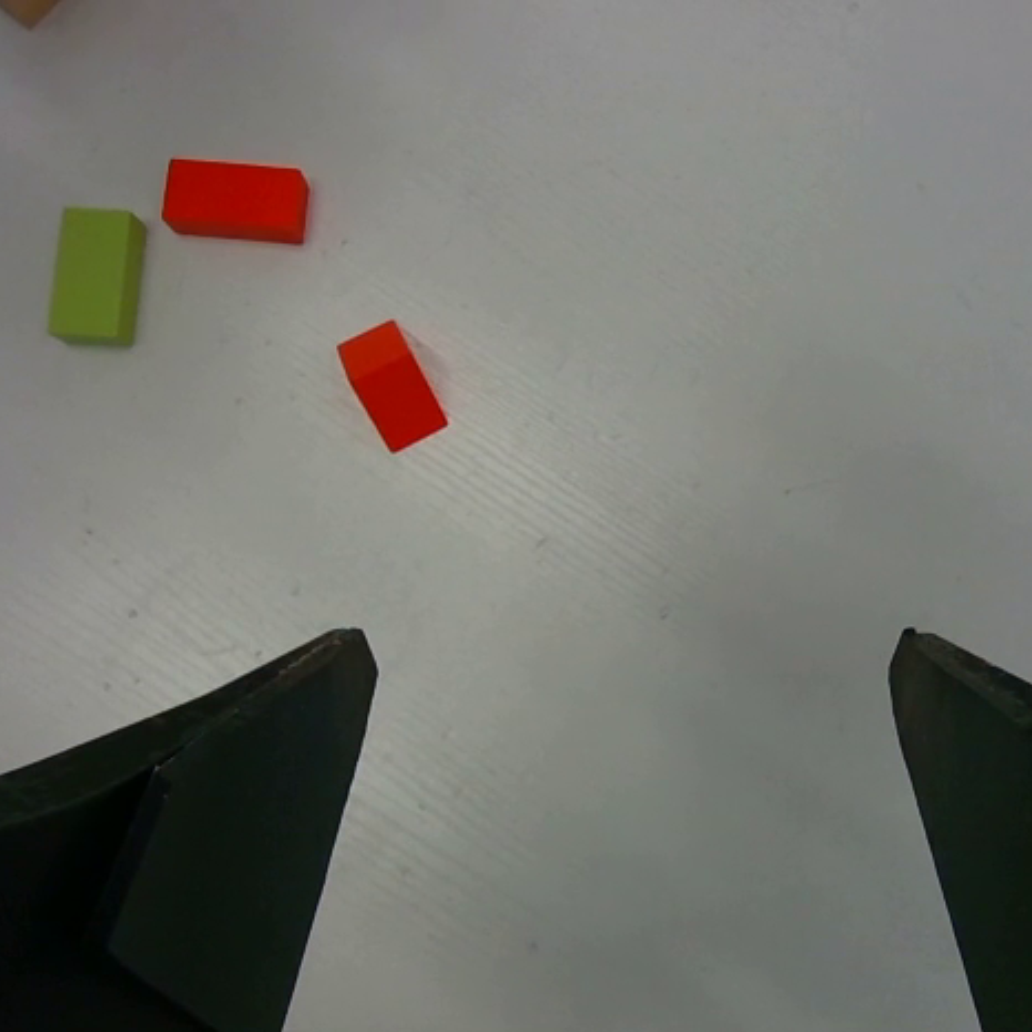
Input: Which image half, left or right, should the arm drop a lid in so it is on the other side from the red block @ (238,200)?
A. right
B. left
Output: A.
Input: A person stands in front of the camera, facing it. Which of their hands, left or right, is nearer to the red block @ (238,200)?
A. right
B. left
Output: A.
